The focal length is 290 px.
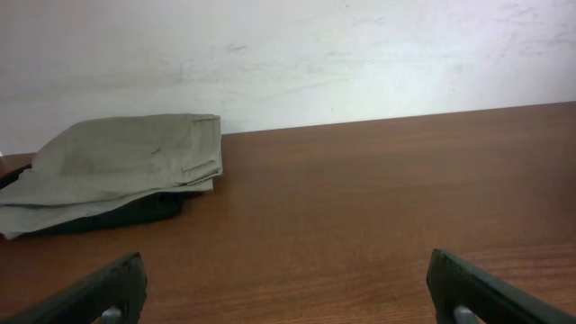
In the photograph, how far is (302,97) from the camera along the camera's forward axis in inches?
23.67

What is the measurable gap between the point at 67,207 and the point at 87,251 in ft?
0.22

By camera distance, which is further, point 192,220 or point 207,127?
point 207,127

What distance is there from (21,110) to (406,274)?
2.397 feet

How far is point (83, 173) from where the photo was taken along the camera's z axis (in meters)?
0.40

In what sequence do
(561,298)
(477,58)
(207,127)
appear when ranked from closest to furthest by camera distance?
1. (561,298)
2. (207,127)
3. (477,58)

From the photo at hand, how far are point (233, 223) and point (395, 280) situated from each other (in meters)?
0.20

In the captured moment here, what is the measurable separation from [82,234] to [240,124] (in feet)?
1.12

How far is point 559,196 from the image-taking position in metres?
0.38

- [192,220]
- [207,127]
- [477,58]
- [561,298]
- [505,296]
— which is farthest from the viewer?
[477,58]

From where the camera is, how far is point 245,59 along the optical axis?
1.823 ft

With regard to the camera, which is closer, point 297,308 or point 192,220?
point 297,308

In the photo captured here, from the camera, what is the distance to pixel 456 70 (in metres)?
0.60

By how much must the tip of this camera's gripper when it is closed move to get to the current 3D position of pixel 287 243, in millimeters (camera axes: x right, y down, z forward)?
(-1, 60, 243)

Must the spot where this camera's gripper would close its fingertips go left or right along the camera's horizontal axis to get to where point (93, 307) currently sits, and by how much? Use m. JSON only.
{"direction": "left", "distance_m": 0.047}

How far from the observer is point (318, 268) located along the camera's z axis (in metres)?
0.30

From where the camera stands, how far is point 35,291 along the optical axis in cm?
29.9

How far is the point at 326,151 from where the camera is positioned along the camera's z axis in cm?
52.6

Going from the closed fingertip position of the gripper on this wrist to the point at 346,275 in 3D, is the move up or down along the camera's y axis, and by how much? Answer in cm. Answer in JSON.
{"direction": "down", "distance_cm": 8.1}

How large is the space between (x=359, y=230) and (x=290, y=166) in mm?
179

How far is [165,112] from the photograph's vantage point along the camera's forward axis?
1.938 ft

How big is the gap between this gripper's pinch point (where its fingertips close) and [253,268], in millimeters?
232

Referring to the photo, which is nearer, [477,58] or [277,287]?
[277,287]

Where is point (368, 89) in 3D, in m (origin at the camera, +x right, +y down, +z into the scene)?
(0.164, -0.152, 0.605)

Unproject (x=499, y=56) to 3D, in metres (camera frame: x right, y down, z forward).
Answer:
(0.433, -0.220, 0.595)

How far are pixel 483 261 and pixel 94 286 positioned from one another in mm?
345

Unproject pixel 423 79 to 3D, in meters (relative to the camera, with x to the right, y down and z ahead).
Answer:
(0.279, -0.173, 0.605)
